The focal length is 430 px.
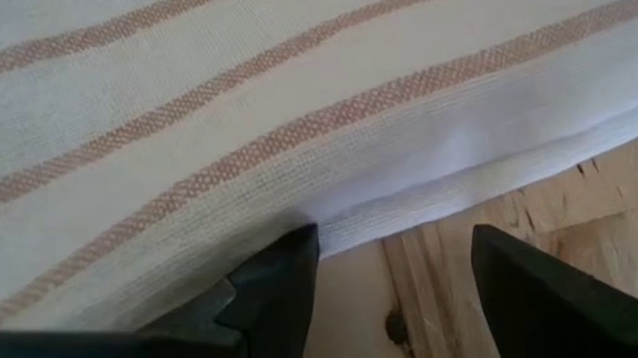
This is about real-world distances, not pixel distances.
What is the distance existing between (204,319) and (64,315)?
2.20 inches

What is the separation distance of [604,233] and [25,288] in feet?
0.46

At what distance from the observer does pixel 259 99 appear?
0.11m

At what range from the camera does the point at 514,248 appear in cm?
8.6

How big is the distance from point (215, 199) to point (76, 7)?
2.49 inches

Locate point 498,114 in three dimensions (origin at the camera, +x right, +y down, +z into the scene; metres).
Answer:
(0.047, -0.017, 0.106)

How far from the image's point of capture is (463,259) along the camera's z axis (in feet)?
0.33

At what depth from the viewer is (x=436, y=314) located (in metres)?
0.10

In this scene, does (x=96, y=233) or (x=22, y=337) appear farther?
(x=96, y=233)

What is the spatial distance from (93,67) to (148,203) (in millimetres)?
39

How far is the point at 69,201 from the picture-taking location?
10.4 centimetres

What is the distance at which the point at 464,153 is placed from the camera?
106 mm

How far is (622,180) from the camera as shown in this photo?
106 millimetres

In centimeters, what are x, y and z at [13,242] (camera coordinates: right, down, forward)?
(-6.9, 1.4, 10.2)

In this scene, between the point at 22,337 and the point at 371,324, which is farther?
the point at 371,324

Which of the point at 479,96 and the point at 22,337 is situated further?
the point at 479,96

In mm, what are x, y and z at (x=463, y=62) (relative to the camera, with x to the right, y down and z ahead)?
(38, -31, 108)

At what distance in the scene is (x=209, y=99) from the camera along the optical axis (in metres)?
0.11

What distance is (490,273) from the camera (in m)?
0.09

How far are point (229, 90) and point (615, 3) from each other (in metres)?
0.11

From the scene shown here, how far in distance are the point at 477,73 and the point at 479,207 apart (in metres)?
0.04
